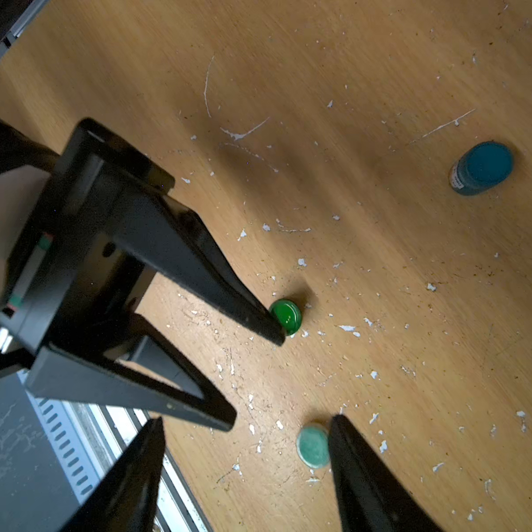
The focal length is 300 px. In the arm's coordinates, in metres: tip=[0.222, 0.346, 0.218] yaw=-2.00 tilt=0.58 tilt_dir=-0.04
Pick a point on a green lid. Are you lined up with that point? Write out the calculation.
Green lid: pixel (284, 309)
Where the gripper would land: (291, 332)
Error right in the picture: about -0.003 m
Error up in the picture: about 0.024 m
Picture right, in the arm's axes = (cos(yaw), sin(yaw)) = (cos(-2.00), sin(-2.00)) = (-0.416, -0.909)
Picture up, in the arm's axes = (-sin(yaw), cos(yaw)) = (0.909, -0.416)
Move = error right * picture right + error up * picture up = -0.003 * (-0.416, -0.909) + 0.024 * (0.909, -0.416) = (0.023, -0.007) m
Target = tip + move = (0.222, 0.346) + (0.023, -0.007) = (0.245, 0.339) m
Distance to move = sqrt(0.023^2 + (-0.007)^2) = 0.024 m
Lined up (within 0.02 m)? 0.024 >= 0.02, so no
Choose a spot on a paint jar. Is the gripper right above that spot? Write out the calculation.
Paint jar: pixel (483, 169)
Where the gripper would land: (291, 332)
Error right in the picture: about 0.152 m
Error up in the picture: about 0.130 m
Picture right, in the arm's axes = (cos(yaw), sin(yaw)) = (cos(-2.00), sin(-2.00)) = (-0.416, -0.909)
Picture up, in the arm's axes = (-sin(yaw), cos(yaw)) = (0.909, -0.416)
Move = error right * picture right + error up * picture up = 0.152 * (-0.416, -0.909) + 0.130 * (0.909, -0.416) = (0.055, -0.192) m
Target = tip + move = (0.222, 0.346) + (0.055, -0.192) = (0.277, 0.154) m
Distance to move = sqrt(0.055^2 + (-0.192)^2) = 0.200 m
Lined up (within 0.02 m)? 0.200 >= 0.02, so no
